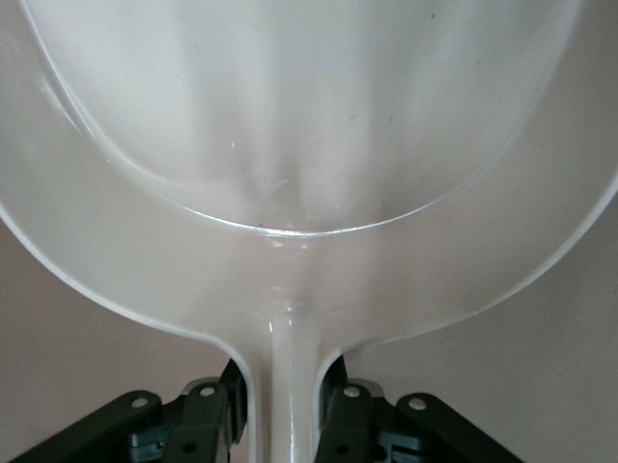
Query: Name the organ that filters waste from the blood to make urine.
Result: The kidney
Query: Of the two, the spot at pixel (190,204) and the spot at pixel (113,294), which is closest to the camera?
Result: The spot at pixel (113,294)
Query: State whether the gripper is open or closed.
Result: The gripper is partly open, with its fingers apart on either side of the handle.
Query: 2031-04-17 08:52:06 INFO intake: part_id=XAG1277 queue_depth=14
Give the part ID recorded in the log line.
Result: XAG1277
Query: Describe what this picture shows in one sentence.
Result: A shiny, whitish, round dish-like object with a narrow handle fills most of the view, with black gripper fingers on either side of the handle and a plain greyish-beige surface behind.
